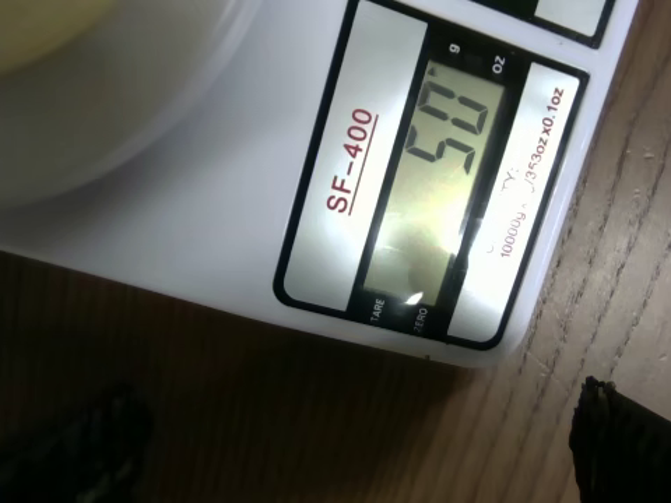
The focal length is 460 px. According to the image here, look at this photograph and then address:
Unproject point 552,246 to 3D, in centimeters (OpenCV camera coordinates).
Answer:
(5.2, -0.1, 10.6)

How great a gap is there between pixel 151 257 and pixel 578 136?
100 millimetres

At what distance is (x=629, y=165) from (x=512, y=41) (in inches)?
1.96

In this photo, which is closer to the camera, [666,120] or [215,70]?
[215,70]

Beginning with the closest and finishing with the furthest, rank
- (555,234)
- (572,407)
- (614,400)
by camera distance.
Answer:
(614,400) → (555,234) → (572,407)

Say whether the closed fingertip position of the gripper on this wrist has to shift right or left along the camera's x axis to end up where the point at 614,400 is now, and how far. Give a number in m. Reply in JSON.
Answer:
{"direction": "right", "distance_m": 0.048}

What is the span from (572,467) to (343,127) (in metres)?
0.116

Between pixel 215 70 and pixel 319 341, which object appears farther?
pixel 319 341

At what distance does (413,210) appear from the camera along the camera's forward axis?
0.101 metres

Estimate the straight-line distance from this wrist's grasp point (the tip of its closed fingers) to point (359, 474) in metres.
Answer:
0.047

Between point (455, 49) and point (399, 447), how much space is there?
0.105 m

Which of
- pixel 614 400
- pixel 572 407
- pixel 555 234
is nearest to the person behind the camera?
pixel 614 400

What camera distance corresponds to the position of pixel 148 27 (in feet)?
0.268

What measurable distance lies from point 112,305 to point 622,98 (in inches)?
5.79

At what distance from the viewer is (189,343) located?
12.8 cm

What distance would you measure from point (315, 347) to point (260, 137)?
0.195ft

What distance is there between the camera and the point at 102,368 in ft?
0.425

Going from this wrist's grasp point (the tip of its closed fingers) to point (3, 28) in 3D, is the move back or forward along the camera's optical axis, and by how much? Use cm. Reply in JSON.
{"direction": "back", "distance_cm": 1.7}

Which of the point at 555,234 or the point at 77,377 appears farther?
the point at 77,377

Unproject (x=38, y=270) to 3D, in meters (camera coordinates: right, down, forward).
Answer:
(-0.080, 0.005, 0.127)

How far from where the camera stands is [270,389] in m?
0.128

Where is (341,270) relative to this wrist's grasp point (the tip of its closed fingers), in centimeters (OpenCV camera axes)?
(-0.4, -3.0, 0.7)

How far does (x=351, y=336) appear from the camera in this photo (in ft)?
0.343

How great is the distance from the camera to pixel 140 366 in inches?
5.08

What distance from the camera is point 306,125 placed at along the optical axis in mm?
96

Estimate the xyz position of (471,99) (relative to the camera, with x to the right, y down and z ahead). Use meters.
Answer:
(0.030, -0.033, 0.098)

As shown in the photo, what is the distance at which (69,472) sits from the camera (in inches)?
3.05
